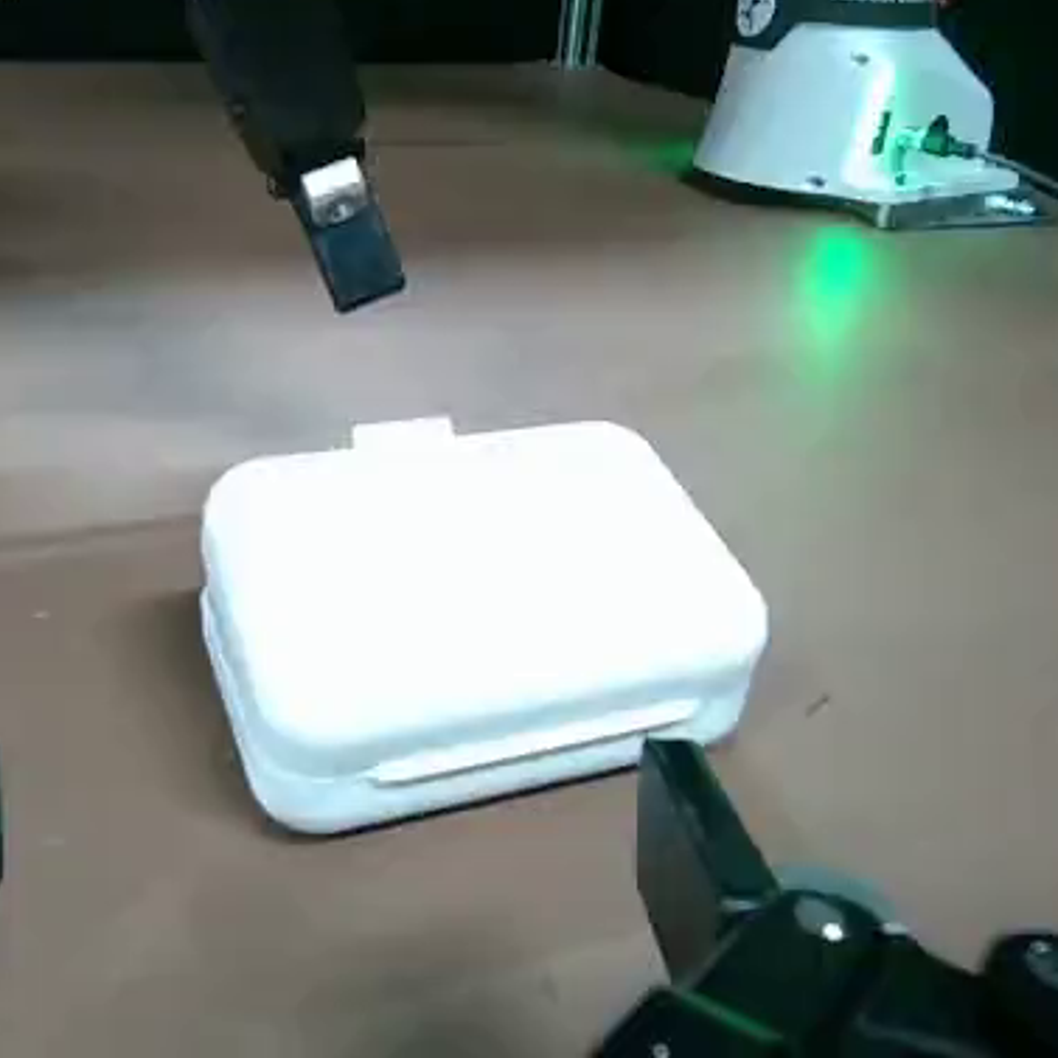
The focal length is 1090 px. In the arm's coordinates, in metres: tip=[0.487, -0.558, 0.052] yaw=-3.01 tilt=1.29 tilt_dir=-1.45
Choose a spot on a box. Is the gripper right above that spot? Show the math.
Box: at (464, 613)
Spot straight below the gripper: (324, 997)
Error right in the picture: about 0.023 m
Error up in the picture: about 0.053 m
Picture right, in the arm's axes = (cos(yaw), sin(yaw)) = (cos(-3.01), sin(-3.01)) = (-0.991, -0.131)
Picture up, in the arm's axes = (-sin(yaw), cos(yaw)) = (0.131, -0.991)
Move = error right * picture right + error up * picture up = 0.023 * (-0.991, -0.131) + 0.053 * (0.131, -0.991) = (-0.016, -0.056) m
Goal = tip + move = (0.487, -0.558) + (-0.016, -0.056) = (0.471, -0.614) m
Distance to move = sqrt((-0.016)^2 + (-0.056)^2) = 0.058 m
Lined up (within 0.02 m)? 0.058 >= 0.02, so no
